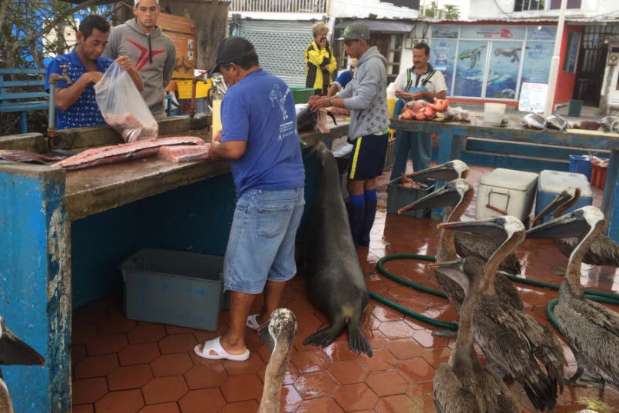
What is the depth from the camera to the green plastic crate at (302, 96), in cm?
644.5
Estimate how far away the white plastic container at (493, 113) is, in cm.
671.9
